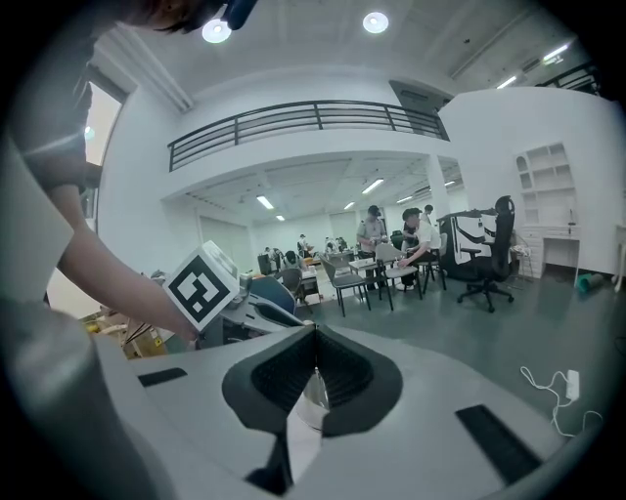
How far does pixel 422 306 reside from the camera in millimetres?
1684

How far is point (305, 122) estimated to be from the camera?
234.4 centimetres

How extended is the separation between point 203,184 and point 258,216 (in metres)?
3.632

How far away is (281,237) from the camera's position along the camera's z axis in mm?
6301

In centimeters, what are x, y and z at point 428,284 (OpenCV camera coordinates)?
(202.2, 61.3, 223.2)

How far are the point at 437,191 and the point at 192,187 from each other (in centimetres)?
502.9

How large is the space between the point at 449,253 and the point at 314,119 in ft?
11.819

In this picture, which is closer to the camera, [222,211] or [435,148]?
[435,148]

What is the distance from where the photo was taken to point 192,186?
2.165 m

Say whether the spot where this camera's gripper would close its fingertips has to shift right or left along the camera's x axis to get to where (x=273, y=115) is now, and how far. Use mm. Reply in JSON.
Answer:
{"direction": "left", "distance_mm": 822}

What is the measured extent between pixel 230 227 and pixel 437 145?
22.672 feet

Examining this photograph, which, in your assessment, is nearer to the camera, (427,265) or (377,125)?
(427,265)

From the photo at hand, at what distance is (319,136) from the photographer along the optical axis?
7.237ft

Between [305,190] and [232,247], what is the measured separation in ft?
11.215

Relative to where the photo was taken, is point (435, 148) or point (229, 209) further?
point (229, 209)

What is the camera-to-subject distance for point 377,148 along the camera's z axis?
2.323 meters

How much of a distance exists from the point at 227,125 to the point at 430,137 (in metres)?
4.489

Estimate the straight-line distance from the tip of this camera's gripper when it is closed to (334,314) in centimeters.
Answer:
220.0

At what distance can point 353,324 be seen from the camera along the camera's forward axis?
172.4 centimetres

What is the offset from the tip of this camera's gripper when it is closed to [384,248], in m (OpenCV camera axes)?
(1.054, -0.081, 2.009)

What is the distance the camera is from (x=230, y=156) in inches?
83.63

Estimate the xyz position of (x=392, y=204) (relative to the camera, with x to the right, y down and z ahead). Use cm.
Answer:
(385.7, -229.6, 674.5)

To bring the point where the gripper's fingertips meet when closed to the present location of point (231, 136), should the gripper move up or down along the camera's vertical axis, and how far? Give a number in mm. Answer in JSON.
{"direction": "up", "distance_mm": 2306}

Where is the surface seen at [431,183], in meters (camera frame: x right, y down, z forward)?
(2.611, -1.515, 2.653)

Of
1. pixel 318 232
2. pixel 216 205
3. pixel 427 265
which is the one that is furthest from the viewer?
pixel 318 232

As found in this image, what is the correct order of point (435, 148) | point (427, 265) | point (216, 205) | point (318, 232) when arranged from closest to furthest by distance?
point (427, 265), point (435, 148), point (216, 205), point (318, 232)

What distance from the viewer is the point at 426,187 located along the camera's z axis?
5536 mm
